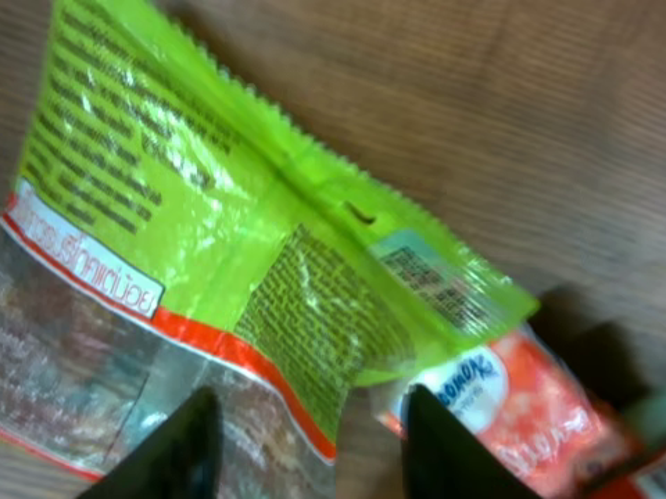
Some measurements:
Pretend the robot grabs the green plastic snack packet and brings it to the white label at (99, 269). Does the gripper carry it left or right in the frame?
left
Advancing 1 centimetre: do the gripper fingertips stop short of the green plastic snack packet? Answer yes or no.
yes
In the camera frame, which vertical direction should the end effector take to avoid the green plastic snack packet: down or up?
down
